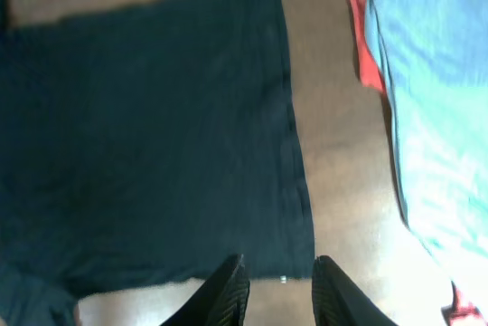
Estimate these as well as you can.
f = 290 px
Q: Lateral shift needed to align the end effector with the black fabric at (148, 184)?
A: 18.1 cm left
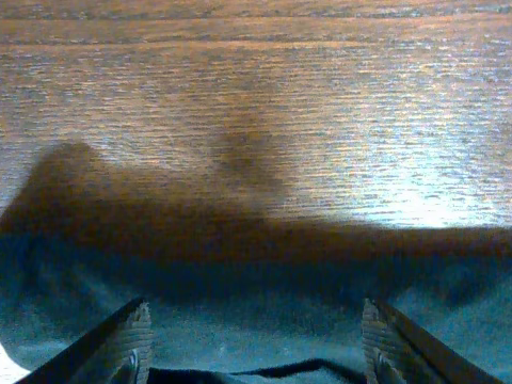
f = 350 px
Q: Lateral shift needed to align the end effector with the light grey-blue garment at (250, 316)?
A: 0.2 cm left
